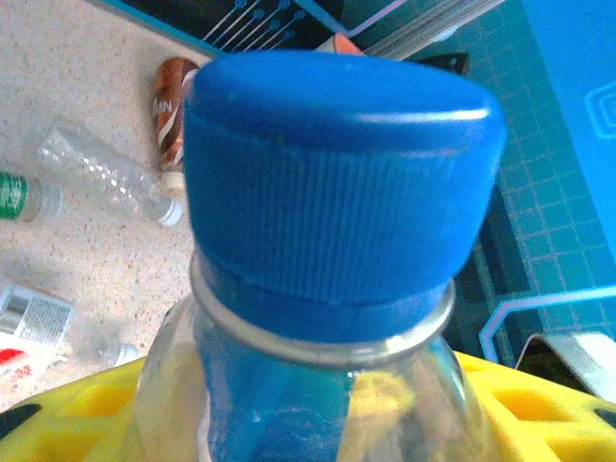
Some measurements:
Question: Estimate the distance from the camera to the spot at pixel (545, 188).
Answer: 22.2 inches from the camera.

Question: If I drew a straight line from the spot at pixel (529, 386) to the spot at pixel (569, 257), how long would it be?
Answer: The distance is about 23.0 inches.

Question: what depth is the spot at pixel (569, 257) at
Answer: The camera is 21.4 inches from the spot at pixel (569, 257).

